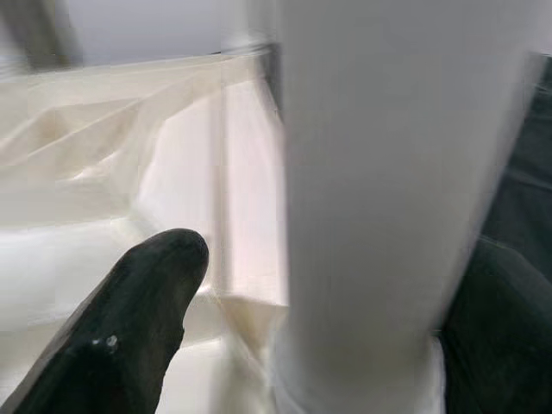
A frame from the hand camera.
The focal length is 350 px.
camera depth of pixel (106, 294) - 6.2cm
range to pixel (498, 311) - 5.9cm
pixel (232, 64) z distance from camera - 40.1cm
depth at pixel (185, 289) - 7.9cm
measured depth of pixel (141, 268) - 6.9cm
